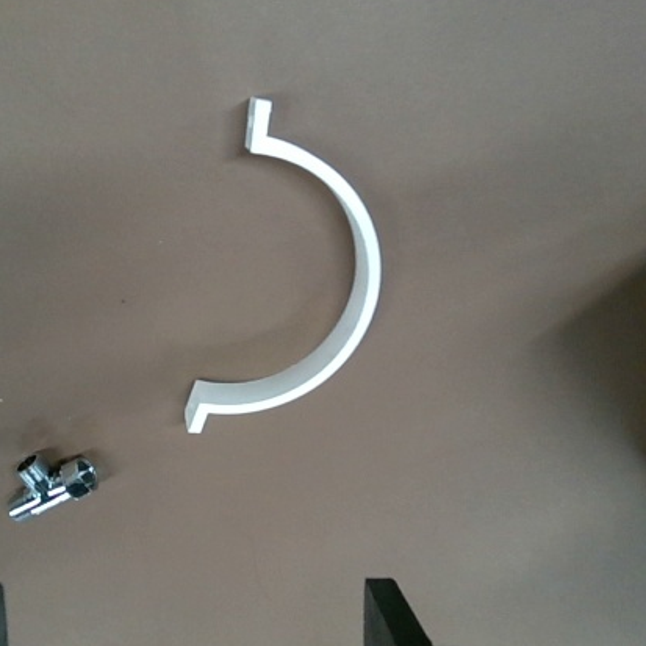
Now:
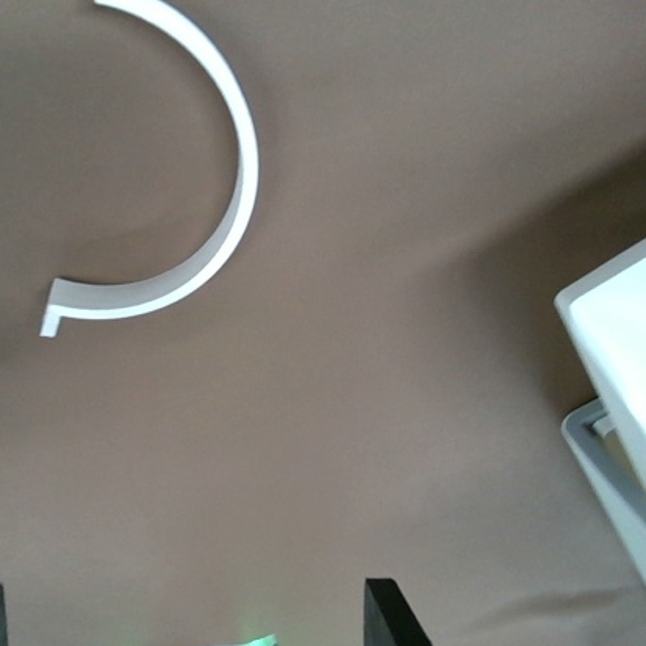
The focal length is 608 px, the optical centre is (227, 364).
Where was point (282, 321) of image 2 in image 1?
[395, 401]
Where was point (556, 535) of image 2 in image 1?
out of view
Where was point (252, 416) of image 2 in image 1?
[369, 492]
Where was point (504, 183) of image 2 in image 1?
[584, 262]
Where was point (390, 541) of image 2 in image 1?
[500, 607]
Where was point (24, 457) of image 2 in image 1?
[157, 551]
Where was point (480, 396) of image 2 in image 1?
[577, 454]
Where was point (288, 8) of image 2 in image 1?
[397, 141]
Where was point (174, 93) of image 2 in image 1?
[303, 215]
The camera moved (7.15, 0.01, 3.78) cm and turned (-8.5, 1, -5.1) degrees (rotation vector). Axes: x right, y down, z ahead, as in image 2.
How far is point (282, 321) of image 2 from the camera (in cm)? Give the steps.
Match in image 1: (395, 401)
Lens distortion: small
Corrected for the turn = (395, 401) rotated by (8.5, -1, 5.1) degrees = (384, 325)
Parallax in x = 384 − 282 = 102 px
Pixels from centre = 384 − 227 = 157 px
Depth = (focal length × move right − pixels from centre × move ahead) ÷ parallax = (608 × 7.15 − 157 × 3.78) ÷ 102 = (4347.2 − 593.46) ÷ 102 = 3753.74 ÷ 102 = 36.8 cm
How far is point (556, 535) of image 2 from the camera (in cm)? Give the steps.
Match in image 1: out of view, so can't triangulate
Estimated depth ≈ 51.8 cm
